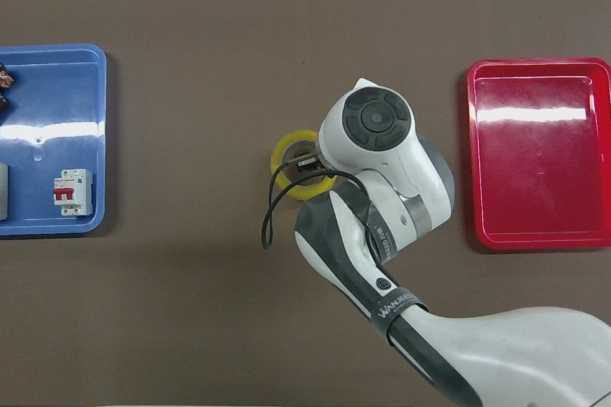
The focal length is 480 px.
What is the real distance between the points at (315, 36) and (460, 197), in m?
0.393
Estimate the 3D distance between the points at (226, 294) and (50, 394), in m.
0.335
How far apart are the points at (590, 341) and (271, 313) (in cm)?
55.6
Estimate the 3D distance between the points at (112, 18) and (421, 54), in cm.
57.6
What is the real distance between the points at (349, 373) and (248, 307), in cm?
20.6
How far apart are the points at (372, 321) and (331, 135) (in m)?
0.193
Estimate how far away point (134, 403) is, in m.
0.812
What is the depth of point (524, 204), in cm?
84.5
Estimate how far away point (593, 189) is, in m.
0.845
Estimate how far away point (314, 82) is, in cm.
87.6
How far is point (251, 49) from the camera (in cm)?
88.1
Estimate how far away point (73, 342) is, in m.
0.813
